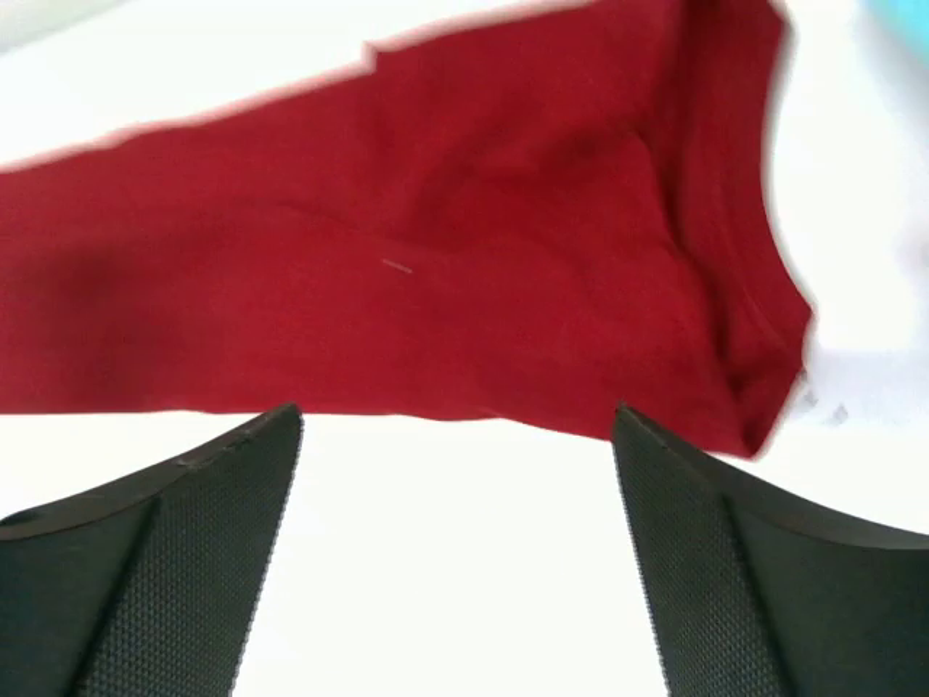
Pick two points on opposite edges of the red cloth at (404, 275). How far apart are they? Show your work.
True span ≈ 21.6 cm
Opposite edges: (404, 48), (404, 413)
Span in pixels = 413 - 48 = 365 px
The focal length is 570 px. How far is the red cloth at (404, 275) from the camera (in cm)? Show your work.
Distance from the camera = focal length · true span / span in pixels = 570 · 21.6 / 365 = 33.7 cm
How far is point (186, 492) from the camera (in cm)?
9.4
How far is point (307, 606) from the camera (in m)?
0.370
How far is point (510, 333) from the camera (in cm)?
30.6
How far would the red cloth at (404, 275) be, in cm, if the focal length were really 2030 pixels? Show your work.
Distance from the camera = focal length · true span / span in pixels = 2030 · 21.6 / 365 = 120.1 cm
